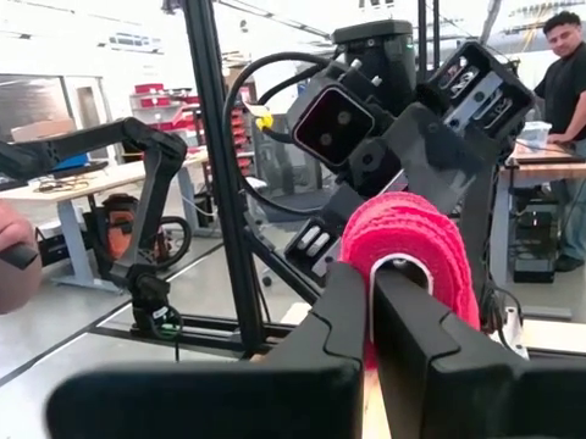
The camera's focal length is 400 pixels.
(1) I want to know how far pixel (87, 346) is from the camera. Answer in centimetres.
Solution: 236.9 centimetres.
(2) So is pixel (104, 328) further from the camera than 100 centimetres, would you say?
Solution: yes
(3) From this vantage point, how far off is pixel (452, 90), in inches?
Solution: About 8.9 inches from the camera.
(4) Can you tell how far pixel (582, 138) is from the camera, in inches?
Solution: Somewhere near 89.0 inches.
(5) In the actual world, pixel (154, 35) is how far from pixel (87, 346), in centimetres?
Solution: 443.0 centimetres or so.
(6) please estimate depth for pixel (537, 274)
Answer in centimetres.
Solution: About 240.1 centimetres from the camera.
